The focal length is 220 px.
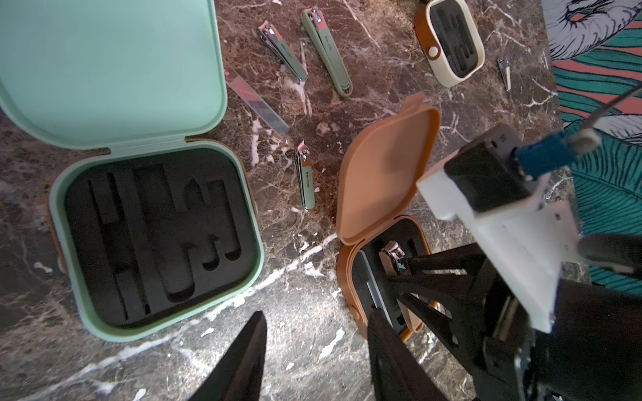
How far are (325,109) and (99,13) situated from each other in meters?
0.168

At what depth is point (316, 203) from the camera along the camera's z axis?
21.7cm

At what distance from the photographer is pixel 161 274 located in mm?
151

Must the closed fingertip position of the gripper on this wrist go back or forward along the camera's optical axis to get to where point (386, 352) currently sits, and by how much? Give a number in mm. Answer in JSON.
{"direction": "back", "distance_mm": 24}

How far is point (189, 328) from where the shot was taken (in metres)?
0.163

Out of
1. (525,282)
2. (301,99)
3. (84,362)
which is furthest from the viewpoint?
(301,99)

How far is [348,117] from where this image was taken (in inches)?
9.59

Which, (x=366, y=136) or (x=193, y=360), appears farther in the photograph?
(x=193, y=360)

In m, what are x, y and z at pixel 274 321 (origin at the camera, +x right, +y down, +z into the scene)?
(-0.034, 0.100, 0.190)

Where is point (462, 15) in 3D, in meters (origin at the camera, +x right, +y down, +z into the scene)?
(0.222, -0.252, 0.337)

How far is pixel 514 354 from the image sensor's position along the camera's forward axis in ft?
0.360

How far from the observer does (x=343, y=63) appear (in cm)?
23.5

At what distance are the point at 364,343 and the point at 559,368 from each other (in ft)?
0.486

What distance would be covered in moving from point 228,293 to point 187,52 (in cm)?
15.2

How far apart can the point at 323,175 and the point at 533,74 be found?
543mm

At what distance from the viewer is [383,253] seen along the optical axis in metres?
0.215

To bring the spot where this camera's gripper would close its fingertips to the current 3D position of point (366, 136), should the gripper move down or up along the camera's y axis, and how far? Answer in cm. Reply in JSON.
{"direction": "up", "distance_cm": 8.5}

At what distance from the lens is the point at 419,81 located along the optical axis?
30.1 centimetres

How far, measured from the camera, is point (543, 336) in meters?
0.117

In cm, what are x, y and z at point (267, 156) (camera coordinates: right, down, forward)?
(-4.2, -3.2, 20.0)

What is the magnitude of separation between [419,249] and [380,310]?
0.078m

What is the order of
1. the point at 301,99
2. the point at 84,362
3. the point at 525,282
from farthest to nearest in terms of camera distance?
1. the point at 301,99
2. the point at 84,362
3. the point at 525,282

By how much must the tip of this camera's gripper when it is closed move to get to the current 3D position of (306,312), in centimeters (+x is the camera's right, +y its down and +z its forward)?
(-0.8, 4.9, 10.7)

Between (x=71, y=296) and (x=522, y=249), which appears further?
(x=71, y=296)

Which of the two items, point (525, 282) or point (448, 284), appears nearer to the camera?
point (525, 282)

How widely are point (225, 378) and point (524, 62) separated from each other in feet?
2.145

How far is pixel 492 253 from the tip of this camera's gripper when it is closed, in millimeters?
96
